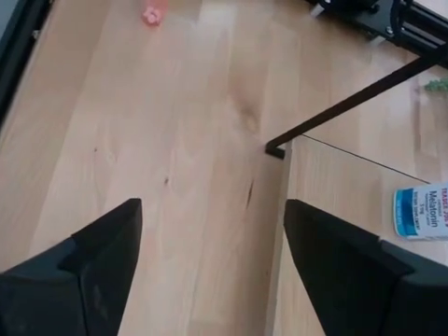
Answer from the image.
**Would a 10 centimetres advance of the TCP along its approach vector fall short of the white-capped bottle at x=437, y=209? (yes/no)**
yes

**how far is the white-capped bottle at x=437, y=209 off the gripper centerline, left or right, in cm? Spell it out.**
twenty-one centimetres right

